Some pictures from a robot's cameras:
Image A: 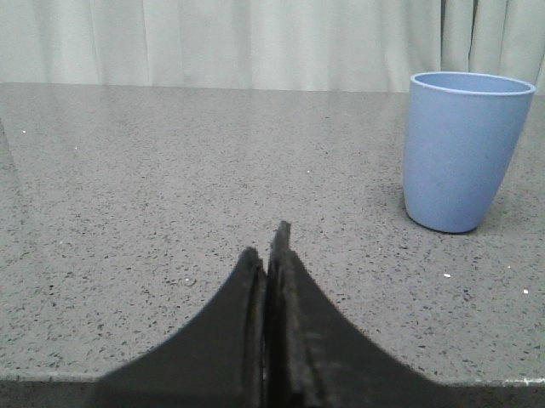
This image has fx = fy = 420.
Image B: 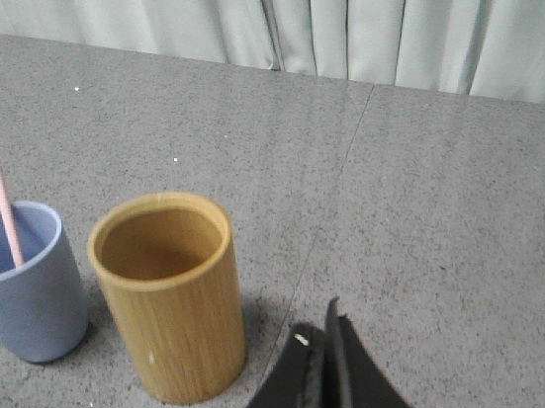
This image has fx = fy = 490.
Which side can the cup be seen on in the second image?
left
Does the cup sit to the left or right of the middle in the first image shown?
right
